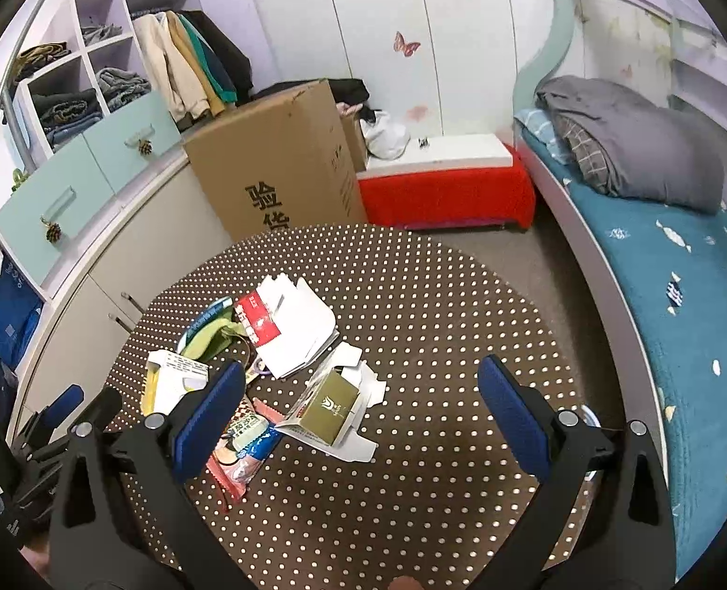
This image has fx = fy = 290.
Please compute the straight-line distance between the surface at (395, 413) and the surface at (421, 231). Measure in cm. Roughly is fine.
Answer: 129cm
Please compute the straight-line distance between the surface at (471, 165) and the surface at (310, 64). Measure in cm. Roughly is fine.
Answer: 90cm
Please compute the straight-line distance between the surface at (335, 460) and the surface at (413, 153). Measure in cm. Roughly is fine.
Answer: 127cm
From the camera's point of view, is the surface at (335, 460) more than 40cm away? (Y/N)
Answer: N
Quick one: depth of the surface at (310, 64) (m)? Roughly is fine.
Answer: 1.04m
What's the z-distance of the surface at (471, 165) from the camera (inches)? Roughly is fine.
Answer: 42in
